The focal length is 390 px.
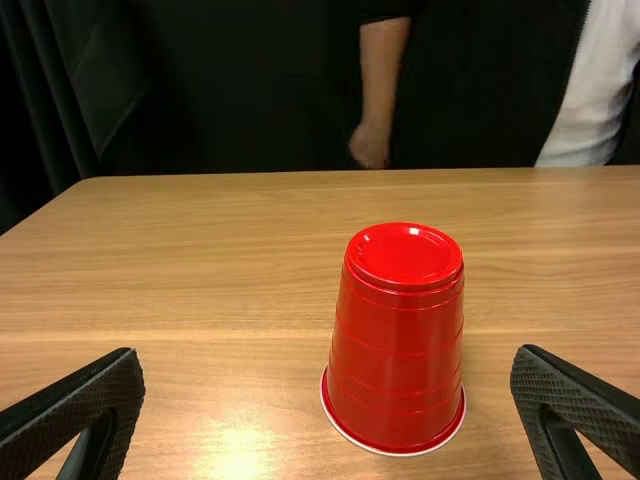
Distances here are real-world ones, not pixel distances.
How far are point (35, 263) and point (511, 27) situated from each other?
2.193 ft

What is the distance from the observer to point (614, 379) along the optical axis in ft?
0.872

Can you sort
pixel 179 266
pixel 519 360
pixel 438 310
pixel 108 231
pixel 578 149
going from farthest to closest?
pixel 578 149 > pixel 108 231 > pixel 179 266 > pixel 438 310 > pixel 519 360

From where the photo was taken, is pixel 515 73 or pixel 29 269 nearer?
pixel 29 269

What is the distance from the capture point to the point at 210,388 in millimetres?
269

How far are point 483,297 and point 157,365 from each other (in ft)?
0.895

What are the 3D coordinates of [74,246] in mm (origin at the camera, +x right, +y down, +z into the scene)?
(-279, 9, 435)

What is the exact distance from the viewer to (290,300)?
0.347m

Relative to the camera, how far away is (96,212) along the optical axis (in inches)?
20.04

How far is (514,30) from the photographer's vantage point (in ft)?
1.790

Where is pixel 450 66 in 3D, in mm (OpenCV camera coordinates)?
(191, -258, 583)

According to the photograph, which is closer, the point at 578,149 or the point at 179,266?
the point at 179,266

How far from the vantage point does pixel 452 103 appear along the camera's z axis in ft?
1.988

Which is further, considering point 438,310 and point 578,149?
point 578,149

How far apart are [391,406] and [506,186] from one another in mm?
431

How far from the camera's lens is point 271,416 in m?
0.250

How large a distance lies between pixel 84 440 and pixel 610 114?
0.753m

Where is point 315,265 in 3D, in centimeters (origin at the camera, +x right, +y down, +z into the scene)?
(-0.8, 2.7, 39.3)

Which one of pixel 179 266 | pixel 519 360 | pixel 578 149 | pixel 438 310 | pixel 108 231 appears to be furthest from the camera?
pixel 578 149

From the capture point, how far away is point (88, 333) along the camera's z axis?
318mm

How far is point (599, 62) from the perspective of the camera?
1.833 ft

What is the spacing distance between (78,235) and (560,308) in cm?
51.1
